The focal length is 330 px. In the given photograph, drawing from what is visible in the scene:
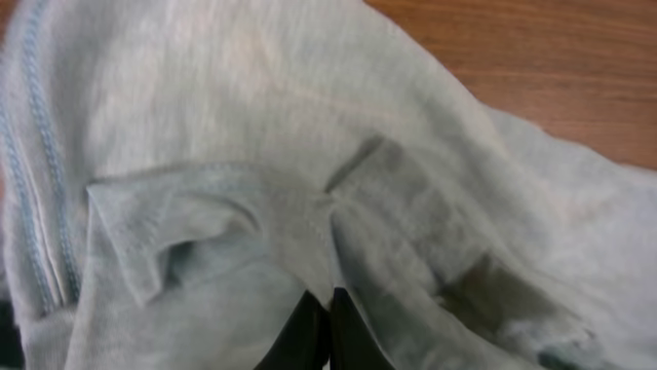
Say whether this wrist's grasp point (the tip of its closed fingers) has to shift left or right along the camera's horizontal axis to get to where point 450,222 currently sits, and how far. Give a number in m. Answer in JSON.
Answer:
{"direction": "right", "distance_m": 0.049}

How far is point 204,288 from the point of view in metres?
0.106

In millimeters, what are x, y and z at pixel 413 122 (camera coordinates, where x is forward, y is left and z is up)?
(129, -32, 24)

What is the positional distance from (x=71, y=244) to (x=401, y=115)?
0.114 meters

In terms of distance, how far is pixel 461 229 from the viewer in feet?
0.442

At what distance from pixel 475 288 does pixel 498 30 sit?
11.3 centimetres

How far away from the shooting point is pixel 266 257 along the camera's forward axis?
11.1cm

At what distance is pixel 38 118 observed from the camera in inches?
3.22

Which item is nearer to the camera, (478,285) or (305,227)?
(305,227)

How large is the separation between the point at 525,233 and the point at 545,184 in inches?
1.03

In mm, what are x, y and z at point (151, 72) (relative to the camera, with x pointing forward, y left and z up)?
(93, 50, 32)

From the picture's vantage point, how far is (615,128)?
0.171 m

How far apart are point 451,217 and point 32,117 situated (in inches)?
5.35

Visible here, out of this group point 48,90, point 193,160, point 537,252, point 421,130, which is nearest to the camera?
point 48,90

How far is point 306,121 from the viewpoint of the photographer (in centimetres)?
11.5

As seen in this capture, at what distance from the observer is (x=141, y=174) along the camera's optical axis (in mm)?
98

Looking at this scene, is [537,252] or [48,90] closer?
[48,90]

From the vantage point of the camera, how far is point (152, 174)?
9.9 cm

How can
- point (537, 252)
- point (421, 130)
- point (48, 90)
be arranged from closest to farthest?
point (48, 90)
point (421, 130)
point (537, 252)

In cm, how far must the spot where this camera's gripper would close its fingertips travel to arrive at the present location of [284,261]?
2.4

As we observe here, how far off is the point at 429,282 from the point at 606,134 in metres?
0.126

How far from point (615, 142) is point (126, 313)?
0.230 metres

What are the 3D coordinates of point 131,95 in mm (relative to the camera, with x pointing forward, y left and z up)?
(92, 55, 25)

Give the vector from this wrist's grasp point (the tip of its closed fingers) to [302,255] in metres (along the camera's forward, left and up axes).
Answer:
(0.020, 0.008, 0.010)

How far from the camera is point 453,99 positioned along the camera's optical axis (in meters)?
0.128

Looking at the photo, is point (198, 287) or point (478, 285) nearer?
point (198, 287)

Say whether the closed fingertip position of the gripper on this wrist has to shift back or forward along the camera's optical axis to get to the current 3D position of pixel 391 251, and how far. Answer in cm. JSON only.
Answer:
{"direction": "forward", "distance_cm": 3.3}
